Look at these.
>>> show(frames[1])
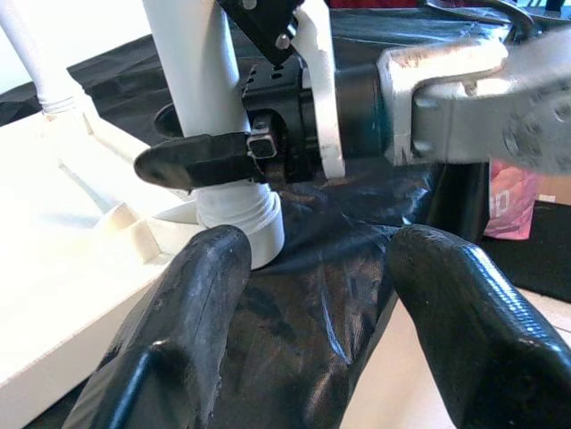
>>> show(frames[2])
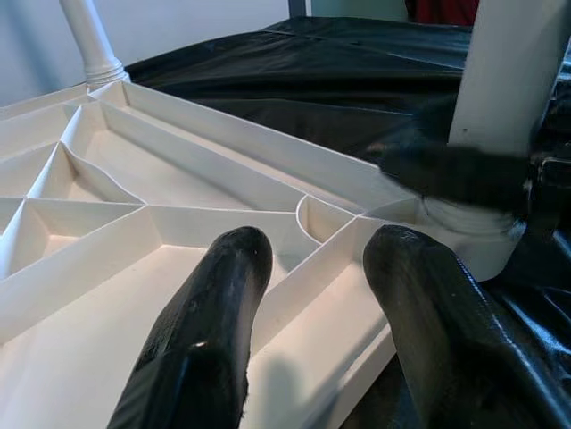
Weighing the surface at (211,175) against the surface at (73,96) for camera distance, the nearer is the surface at (211,175).
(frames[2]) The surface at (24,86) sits 47.9 cm from the camera.
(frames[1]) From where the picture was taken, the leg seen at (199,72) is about 17.0 cm away.
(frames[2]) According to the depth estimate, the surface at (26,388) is 16.3 cm from the camera.
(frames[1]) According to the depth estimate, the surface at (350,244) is 24.4 cm from the camera.
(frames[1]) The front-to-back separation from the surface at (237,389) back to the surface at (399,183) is 11.0 cm.
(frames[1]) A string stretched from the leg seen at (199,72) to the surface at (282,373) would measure 15.4 cm.
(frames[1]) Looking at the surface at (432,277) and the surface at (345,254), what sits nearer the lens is the surface at (432,277).
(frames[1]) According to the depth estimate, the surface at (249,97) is 17.1 cm from the camera.
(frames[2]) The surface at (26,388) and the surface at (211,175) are 18.0 cm apart.
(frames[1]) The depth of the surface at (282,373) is 18.5 cm.
